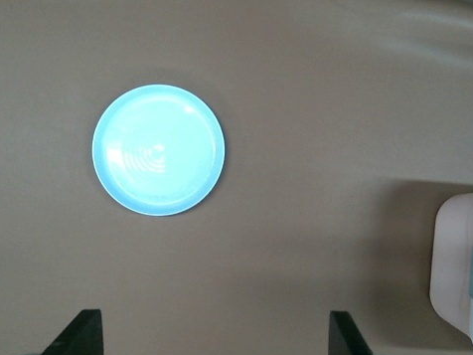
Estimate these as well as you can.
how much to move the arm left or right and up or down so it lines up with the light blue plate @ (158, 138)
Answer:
The gripper is lined up with the light blue plate @ (158, 138) once it moves 0.11 m left and 0.10 m up.
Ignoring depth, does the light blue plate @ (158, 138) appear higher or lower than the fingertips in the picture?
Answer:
The light blue plate @ (158, 138) is higher in the picture.
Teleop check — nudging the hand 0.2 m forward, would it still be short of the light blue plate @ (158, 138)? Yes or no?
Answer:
yes
